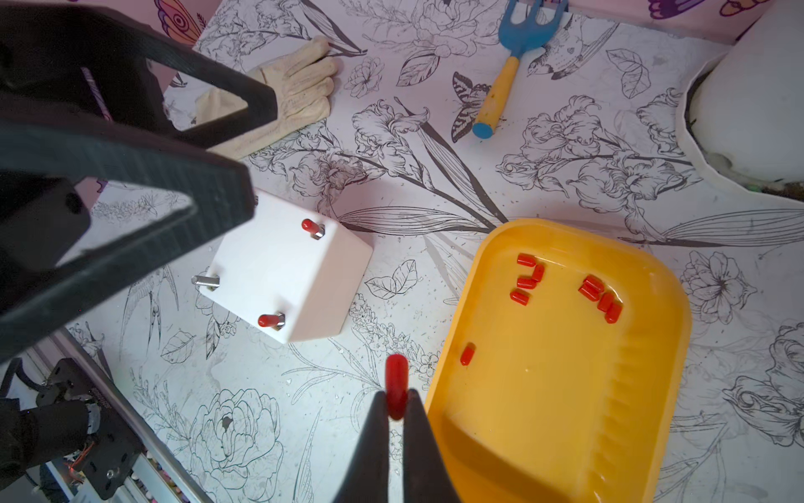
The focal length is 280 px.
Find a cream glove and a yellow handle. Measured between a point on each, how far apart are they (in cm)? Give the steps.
Cream glove: pixel (300, 81), depth ≈ 42.7 cm
Yellow handle: pixel (492, 107), depth ≈ 33.2 cm
Difference in the image plane ≈ 27.0 cm
Depth difference = 42.7 − 33.2 = 9.5 cm
Distance = √(difference in the image plane² + depth difference²) = √(27.0² + 9.5²) = 28.6 cm
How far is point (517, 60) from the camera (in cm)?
35.0
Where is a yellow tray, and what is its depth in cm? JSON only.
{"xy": [551, 418], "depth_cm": 27.4}
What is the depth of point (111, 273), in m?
0.073
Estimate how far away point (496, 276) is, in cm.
31.2
